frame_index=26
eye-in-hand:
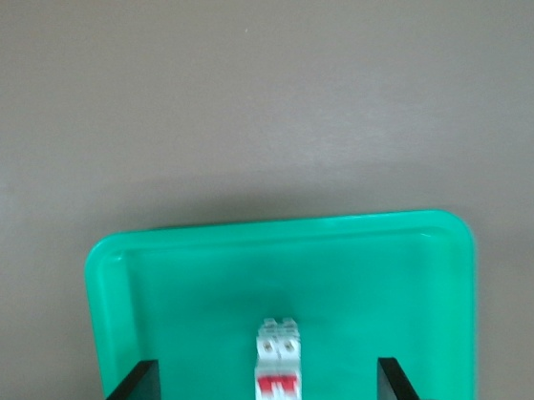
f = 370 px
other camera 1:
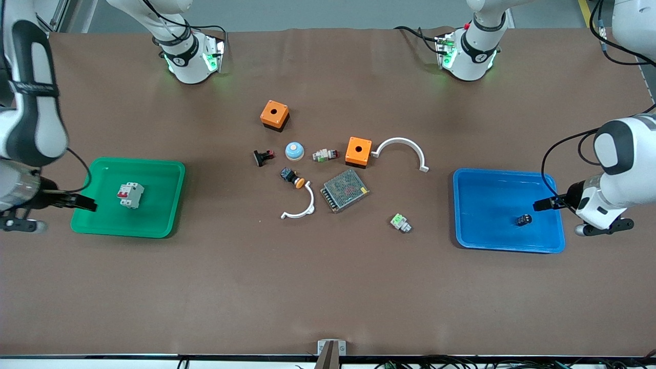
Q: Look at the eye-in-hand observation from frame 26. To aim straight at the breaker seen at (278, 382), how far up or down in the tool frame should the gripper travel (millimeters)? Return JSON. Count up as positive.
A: {"up_mm": -71}
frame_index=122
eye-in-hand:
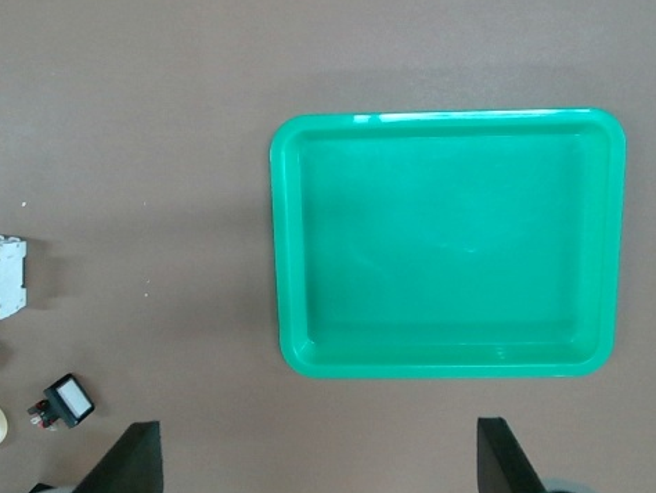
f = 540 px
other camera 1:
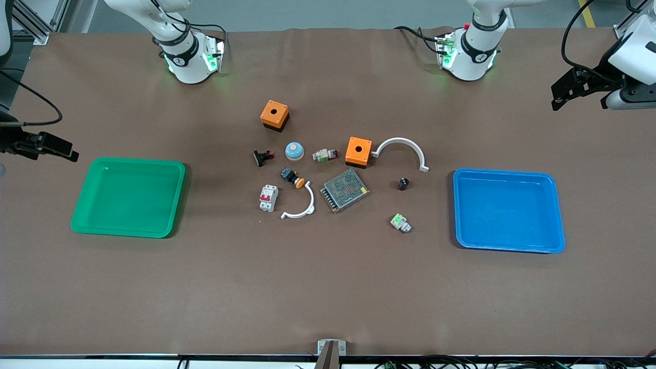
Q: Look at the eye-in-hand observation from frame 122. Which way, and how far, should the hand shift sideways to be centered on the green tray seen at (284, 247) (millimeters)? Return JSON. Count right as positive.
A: {"right_mm": -55}
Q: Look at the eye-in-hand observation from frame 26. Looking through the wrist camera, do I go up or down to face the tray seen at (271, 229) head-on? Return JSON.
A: {"estimate": "up"}
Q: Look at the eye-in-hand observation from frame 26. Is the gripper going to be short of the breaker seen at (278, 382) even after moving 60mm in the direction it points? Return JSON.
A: {"estimate": true}
